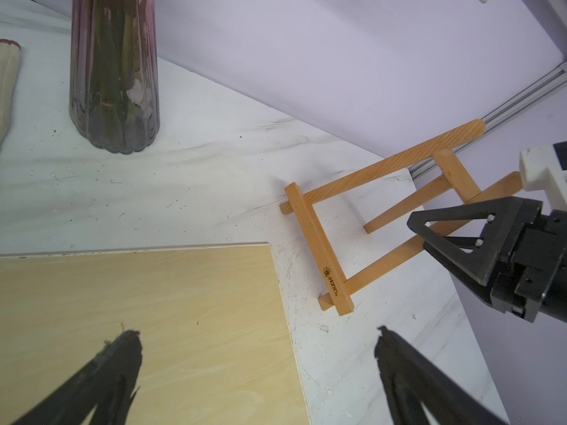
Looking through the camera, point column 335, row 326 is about 38 cm away.
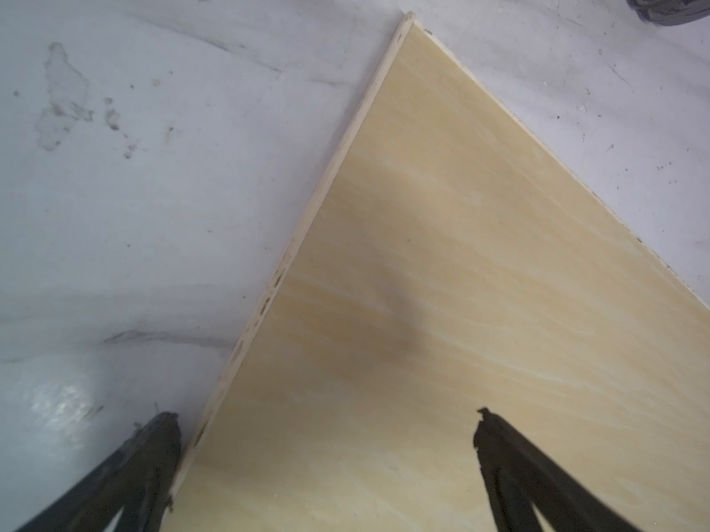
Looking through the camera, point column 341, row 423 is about 11 cm away.
